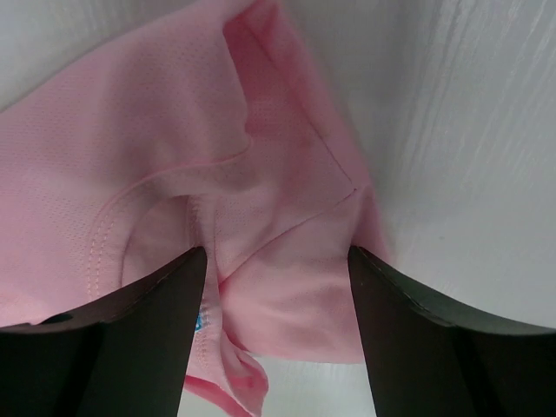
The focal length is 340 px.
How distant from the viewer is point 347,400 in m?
0.288

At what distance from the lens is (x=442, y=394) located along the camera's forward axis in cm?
6.6

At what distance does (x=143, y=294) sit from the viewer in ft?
0.300

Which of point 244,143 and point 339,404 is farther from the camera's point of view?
point 339,404

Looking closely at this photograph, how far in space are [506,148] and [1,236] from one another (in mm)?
198

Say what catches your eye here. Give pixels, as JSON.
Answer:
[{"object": "small blue tag", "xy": [198, 323]}]

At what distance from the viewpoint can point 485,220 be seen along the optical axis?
0.136 meters

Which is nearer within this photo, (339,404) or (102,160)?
(102,160)

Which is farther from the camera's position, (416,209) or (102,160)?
(416,209)

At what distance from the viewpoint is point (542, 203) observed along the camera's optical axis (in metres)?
0.127

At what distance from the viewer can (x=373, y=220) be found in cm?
13.4

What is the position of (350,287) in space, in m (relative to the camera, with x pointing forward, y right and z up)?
(0.155, 0.033, -0.034)

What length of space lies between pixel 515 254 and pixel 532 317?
58mm

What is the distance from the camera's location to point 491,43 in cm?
9.2

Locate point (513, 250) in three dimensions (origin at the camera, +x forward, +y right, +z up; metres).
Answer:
(0.146, 0.102, -0.016)

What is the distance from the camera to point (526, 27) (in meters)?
0.089

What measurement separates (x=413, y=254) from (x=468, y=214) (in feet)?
0.100

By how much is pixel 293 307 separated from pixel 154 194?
8.8cm
